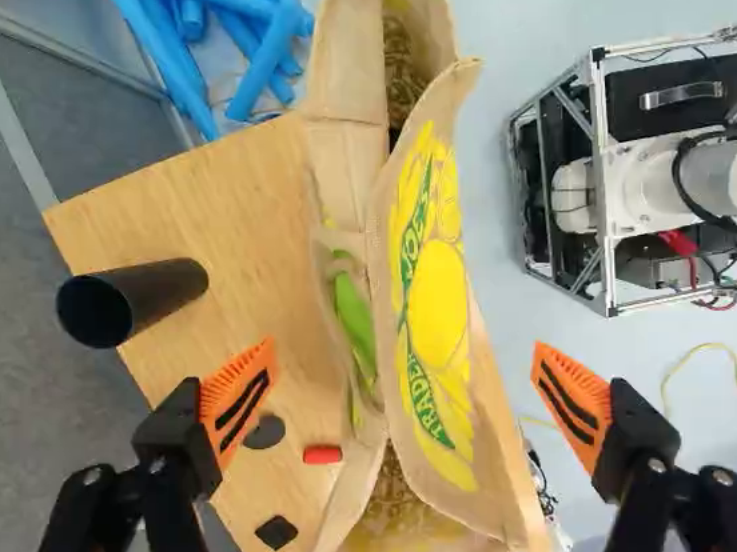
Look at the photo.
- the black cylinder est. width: 0.08 m.
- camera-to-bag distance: 0.41 m.
